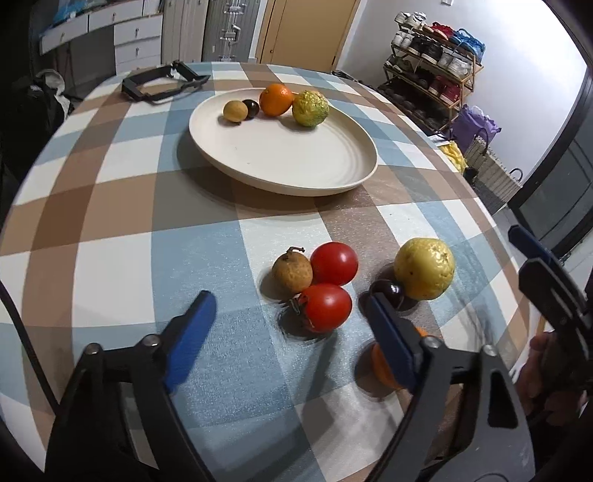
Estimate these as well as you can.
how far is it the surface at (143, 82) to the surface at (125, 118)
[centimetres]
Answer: about 14.3 centimetres
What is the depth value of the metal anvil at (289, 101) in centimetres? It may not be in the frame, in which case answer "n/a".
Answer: n/a
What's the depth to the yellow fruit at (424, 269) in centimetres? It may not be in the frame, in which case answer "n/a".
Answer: about 12.7 centimetres
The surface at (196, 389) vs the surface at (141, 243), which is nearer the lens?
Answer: the surface at (196, 389)
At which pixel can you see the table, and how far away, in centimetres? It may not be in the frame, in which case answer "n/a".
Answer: (111, 208), 14.1 centimetres
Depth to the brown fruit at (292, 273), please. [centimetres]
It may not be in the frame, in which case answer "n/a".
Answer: about 12.5 centimetres
